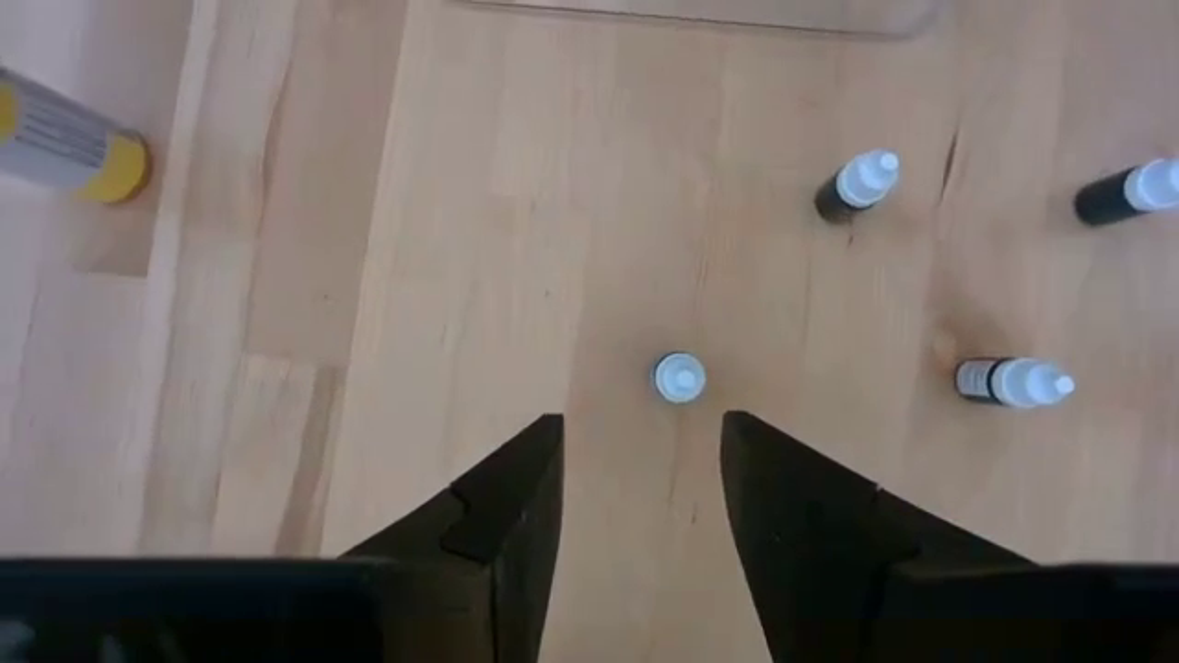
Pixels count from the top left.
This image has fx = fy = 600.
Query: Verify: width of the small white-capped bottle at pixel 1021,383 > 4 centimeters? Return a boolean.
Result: False
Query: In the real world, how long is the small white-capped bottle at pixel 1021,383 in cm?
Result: About 4.2 centimeters.
